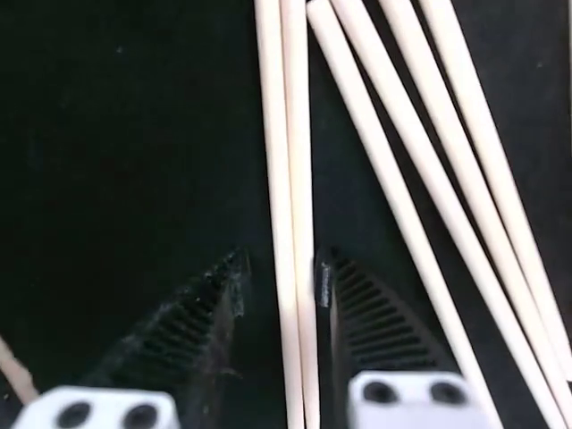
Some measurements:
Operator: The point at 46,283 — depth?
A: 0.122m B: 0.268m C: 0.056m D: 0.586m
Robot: A
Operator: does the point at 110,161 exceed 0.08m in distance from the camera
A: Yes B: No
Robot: A
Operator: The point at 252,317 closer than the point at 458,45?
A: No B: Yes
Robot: A
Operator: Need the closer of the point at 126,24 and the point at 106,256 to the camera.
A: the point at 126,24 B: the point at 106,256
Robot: A
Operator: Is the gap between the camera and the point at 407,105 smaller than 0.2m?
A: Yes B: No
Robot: A
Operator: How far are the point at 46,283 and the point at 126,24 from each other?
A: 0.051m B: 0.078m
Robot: B
